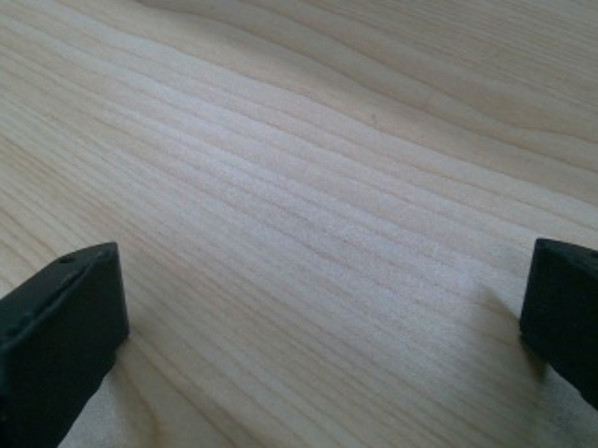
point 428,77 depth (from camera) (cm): 13.3
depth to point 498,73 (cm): 13.5
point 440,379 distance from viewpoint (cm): 9.2
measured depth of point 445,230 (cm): 10.9
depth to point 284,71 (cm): 13.3
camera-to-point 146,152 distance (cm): 11.7
